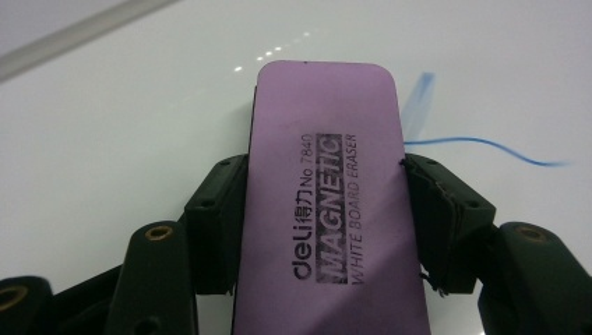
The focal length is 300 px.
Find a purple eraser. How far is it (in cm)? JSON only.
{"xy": [330, 281], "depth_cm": 7.4}
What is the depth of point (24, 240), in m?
0.12
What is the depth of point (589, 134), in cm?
13.2
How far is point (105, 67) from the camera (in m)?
0.15
